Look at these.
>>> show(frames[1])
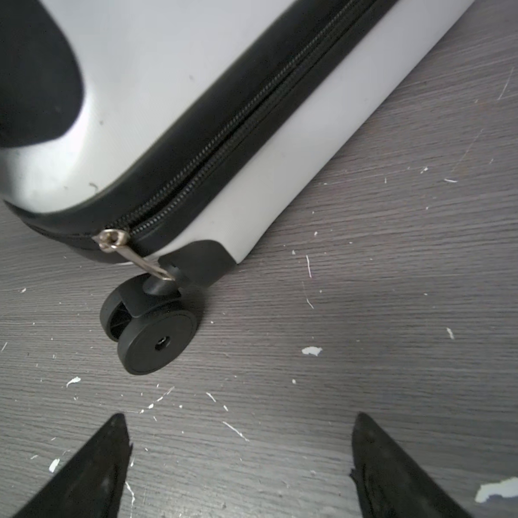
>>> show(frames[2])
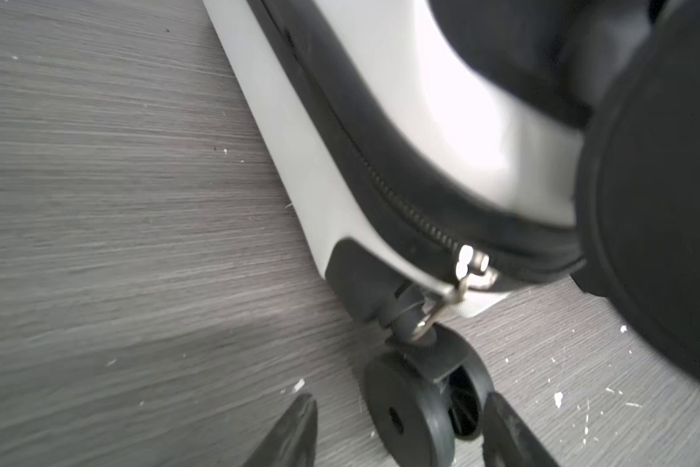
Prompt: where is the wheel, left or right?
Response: Right.

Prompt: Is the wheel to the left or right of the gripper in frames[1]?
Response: Left.

